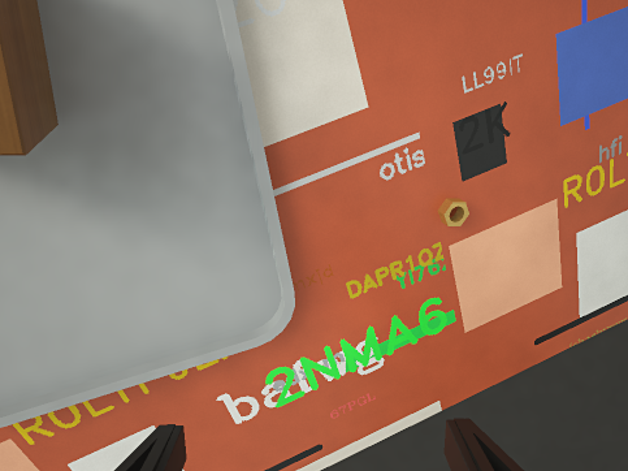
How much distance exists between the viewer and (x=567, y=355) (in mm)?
1407

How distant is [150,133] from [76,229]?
5.0 cm

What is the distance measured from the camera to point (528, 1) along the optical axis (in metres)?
0.221

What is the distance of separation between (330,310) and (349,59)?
0.122 metres

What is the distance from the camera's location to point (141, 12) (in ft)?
0.584

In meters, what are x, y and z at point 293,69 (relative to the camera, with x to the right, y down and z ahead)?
(-0.009, -0.068, 0.203)

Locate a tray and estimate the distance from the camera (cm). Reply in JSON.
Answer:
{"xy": [102, 202], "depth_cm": 19.8}

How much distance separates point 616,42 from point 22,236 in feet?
0.942

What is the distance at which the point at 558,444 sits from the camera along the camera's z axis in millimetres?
1561

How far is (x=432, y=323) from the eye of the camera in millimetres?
276

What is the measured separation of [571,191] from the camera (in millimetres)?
270

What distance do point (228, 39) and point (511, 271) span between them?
19.8 cm

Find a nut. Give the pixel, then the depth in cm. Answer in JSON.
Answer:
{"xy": [459, 214], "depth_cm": 24.9}

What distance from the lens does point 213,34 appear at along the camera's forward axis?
0.614 feet

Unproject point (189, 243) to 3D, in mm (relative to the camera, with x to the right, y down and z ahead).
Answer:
(-55, 4, 214)

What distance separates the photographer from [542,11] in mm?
225
